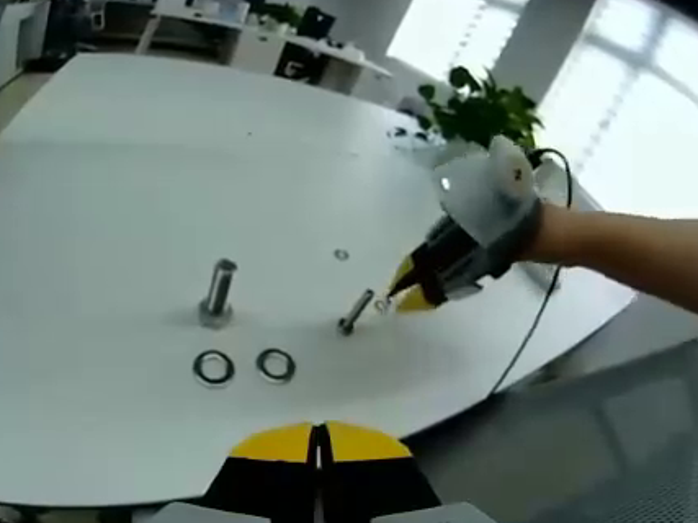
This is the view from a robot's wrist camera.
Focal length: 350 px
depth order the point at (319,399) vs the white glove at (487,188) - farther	the point at (319,399)
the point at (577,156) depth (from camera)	2254 millimetres
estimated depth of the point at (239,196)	466 millimetres
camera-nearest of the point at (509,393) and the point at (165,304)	the point at (165,304)
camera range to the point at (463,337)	451 millimetres
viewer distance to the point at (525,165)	218 millimetres
